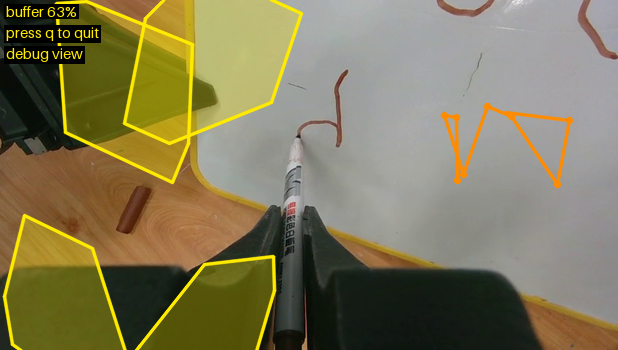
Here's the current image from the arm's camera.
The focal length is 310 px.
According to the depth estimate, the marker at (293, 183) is 0.159 metres from the camera.
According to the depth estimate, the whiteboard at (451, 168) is 0.184 metres from the camera.
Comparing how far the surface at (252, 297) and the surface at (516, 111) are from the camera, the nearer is the surface at (252, 297).
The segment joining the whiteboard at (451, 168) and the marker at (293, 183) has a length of 0.096 metres.
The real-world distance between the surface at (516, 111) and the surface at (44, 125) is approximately 0.245 metres.
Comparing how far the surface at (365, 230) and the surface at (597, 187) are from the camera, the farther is the surface at (365, 230).
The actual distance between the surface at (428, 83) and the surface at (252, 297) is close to 0.141 metres.
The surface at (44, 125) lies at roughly 0.163 metres from the camera.
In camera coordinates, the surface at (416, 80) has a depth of 0.162 metres.
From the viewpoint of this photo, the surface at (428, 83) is 0.161 metres away.
